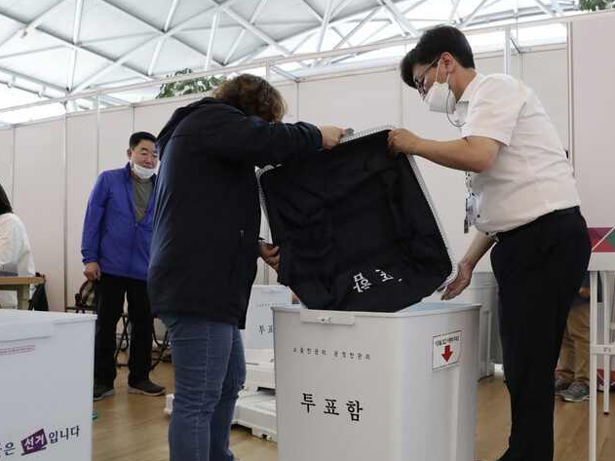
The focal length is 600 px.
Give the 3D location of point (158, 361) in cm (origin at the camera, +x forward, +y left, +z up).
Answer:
(450, 110, -97)

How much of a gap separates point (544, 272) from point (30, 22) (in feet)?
37.6

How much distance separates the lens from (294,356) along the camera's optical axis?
1.74m

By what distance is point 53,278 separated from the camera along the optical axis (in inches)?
237

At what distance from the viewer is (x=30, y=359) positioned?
1225mm

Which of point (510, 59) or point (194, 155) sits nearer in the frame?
point (194, 155)

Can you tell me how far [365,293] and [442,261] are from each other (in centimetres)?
25

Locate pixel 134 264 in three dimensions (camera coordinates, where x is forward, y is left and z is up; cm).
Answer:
(372, 104, -21)

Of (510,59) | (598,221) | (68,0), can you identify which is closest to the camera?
(598,221)

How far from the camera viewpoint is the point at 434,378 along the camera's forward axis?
5.42 feet

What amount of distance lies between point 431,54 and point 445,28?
9cm

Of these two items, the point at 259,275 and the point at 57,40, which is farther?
the point at 57,40

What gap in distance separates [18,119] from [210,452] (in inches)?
226

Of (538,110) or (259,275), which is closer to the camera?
(538,110)

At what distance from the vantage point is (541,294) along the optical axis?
5.59ft

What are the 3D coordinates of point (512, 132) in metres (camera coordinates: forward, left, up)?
(1.71, -0.59, 0.29)

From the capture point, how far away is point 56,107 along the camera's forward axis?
551 inches

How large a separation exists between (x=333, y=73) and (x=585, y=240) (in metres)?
3.26

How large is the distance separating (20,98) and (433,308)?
1307 cm

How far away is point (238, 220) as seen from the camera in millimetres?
1743

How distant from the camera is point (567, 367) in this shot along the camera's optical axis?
3620 millimetres

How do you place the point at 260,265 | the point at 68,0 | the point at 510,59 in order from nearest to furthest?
the point at 510,59 < the point at 260,265 < the point at 68,0

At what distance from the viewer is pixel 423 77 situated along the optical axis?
190cm
